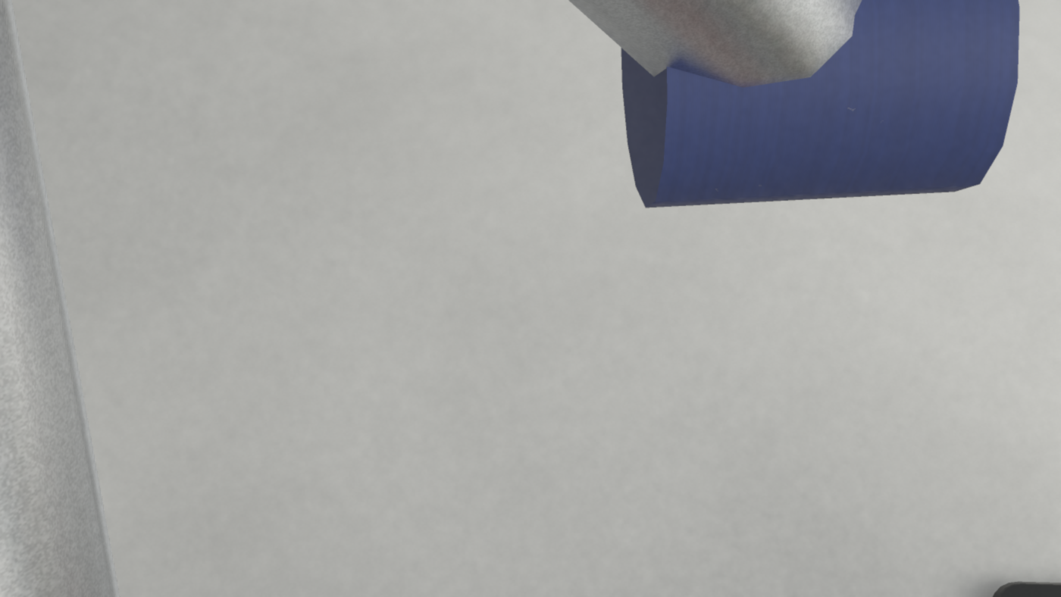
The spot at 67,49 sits 60.8 centimetres from the camera.
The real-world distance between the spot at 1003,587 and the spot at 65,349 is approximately 34.4 centimetres.
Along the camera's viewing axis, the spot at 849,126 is 24.8 centimetres out.
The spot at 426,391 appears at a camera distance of 48.4 centimetres.
